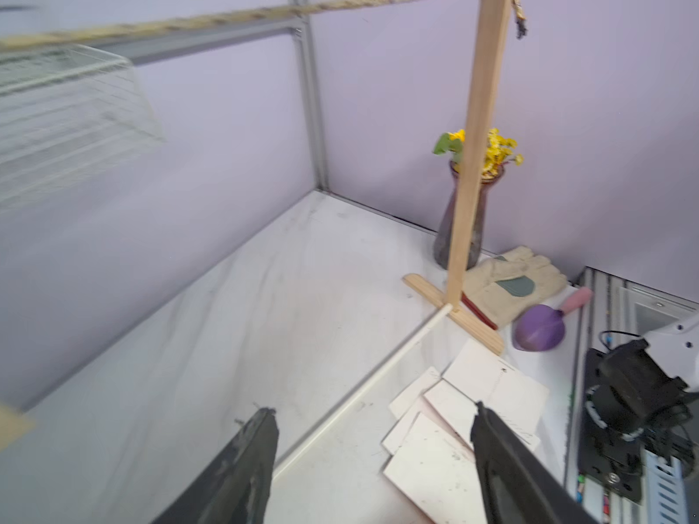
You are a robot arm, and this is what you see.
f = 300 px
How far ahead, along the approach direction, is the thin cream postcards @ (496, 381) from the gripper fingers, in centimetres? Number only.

28.0

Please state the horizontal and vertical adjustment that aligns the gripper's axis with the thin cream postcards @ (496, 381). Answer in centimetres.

19.1 to the right, 29.6 down

